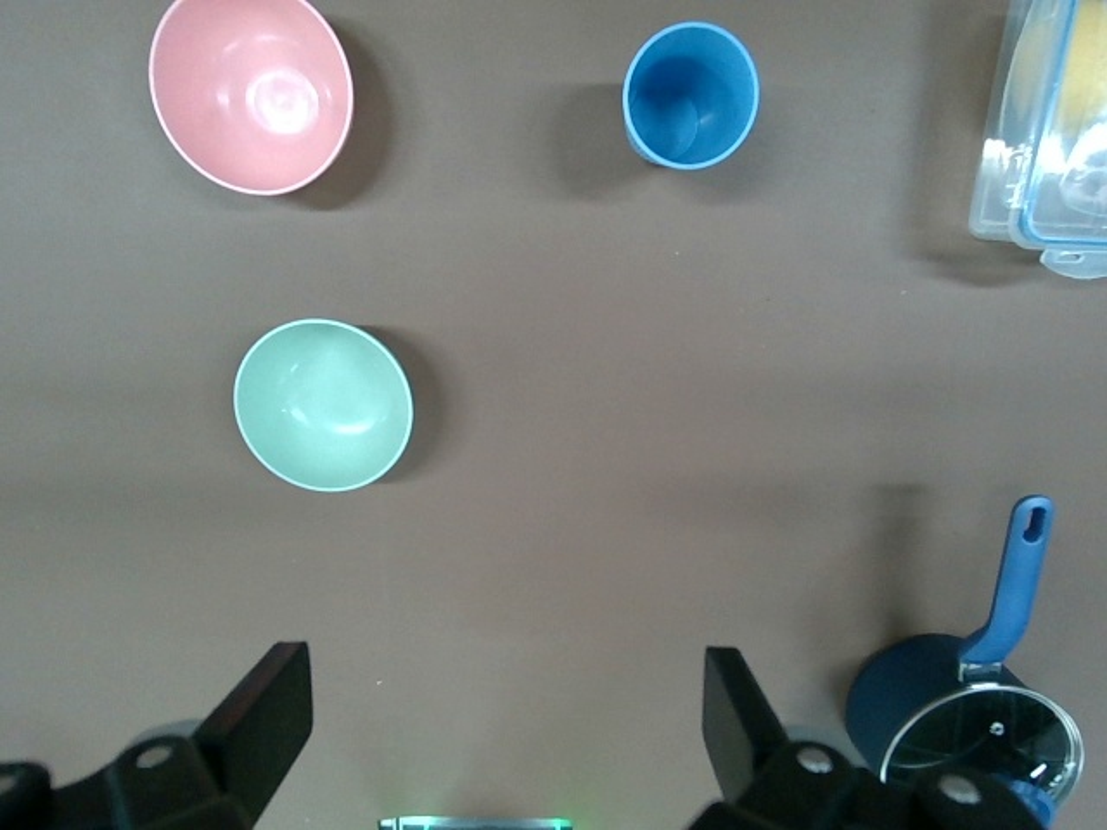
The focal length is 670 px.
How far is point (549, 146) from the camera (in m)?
0.447
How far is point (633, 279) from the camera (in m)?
0.470
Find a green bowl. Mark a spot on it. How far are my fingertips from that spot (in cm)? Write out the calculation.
Where the fingertips would meet: at (514, 661), depth ≈ 16.4 cm
Green bowl: at (324, 410), depth ≈ 49.4 cm
Ahead = object depth - fingertip depth = 49.4 - 16.4 = 33.0 cm
Right of the fingertips ≈ -16.2 cm
Down from the fingertips ≈ -6.5 cm
Straight-line distance = √(ahead² + right² + down²) = √(33.0² + (-16.2)² + (-6.5)²) = 37.3 cm
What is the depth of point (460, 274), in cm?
46.8
